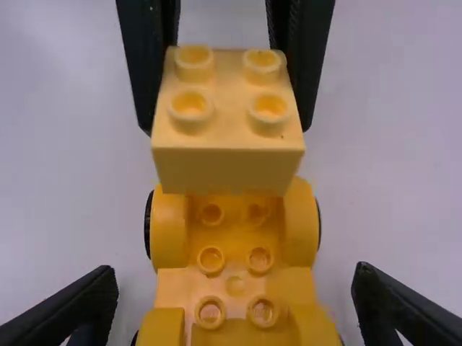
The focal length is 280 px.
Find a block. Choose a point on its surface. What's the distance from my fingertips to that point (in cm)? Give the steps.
Where the fingertips would meet: pixel (233, 280), depth: about 9.5 cm
Block: pixel (228, 135), depth: about 6.0 cm
Ahead = object depth - fingertip depth = 6.0 - 9.5 = -3.5 cm
Right of the fingertips: about -0.1 cm
Down from the fingertips: about -4.3 cm
Total distance = sqrt(ahead^2 + right^2 + down^2) = sqrt((-3.5)^2 + (-0.1)^2 + (-4.3)^2) = 5.5 cm
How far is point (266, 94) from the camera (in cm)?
6.3
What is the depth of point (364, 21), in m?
0.220
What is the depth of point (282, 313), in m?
0.079
